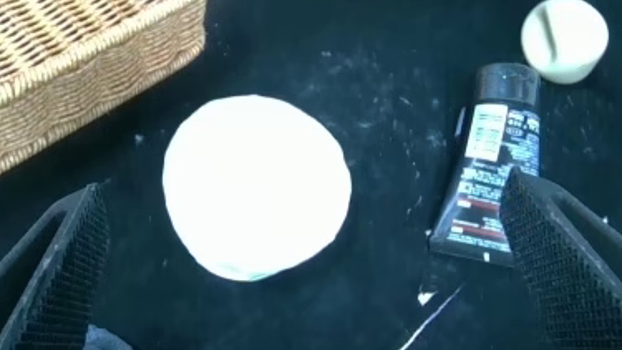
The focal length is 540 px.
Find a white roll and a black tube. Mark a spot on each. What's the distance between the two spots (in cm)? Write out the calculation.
White roll: pixel (257, 179), depth: about 29.3 cm
Black tube: pixel (496, 146), depth: about 33.7 cm
Gap in the image plane: about 15.3 cm
Depth gap = 33.7 - 29.3 = 4.4 cm
Total distance = sqrt(gap in the image plane^2 + depth gap^2) = sqrt(15.3^2 + 4.4^2) = 15.9 cm
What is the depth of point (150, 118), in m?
0.335
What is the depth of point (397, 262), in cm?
33.3
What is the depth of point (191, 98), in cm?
34.6
